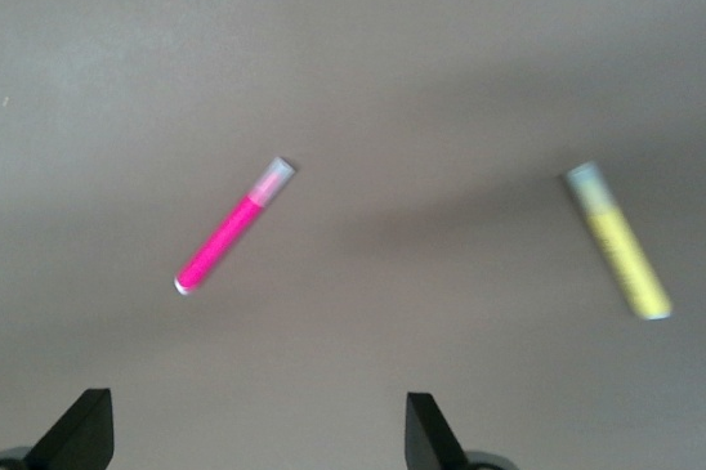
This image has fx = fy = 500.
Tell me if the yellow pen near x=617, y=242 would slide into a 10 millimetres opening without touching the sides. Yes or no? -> No.
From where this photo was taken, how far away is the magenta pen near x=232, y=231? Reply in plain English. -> Roughly 378 millimetres.
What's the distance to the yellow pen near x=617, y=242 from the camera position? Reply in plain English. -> I'd estimate 357 millimetres.
